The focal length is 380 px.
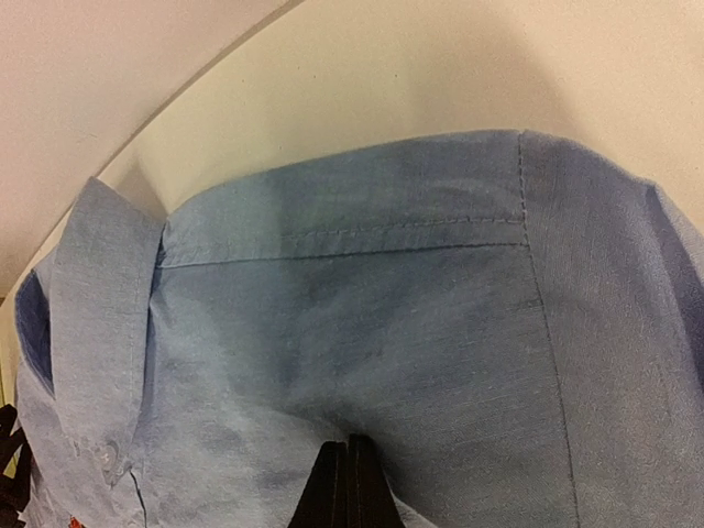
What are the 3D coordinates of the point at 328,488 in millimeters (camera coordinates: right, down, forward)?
(-3, 47, 70)

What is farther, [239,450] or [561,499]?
[239,450]

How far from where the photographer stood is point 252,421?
122mm

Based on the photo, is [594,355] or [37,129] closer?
[594,355]

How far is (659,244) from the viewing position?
0.241 feet

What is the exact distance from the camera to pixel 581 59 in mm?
81

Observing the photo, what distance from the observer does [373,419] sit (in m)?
0.103

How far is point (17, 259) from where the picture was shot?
29.1cm

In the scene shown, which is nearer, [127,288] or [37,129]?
[127,288]

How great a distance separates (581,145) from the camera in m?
0.081

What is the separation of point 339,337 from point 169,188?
0.351 ft

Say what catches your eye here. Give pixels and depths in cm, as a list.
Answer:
- fabric (385, 298): 10.9 cm

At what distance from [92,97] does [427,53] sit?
0.174 meters

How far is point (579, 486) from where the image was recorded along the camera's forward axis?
0.251ft

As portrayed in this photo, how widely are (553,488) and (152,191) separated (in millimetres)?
199

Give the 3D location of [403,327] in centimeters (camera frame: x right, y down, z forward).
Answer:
(1.7, 1.8, 10.5)

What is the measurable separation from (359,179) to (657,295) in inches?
3.61

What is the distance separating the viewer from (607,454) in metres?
0.074
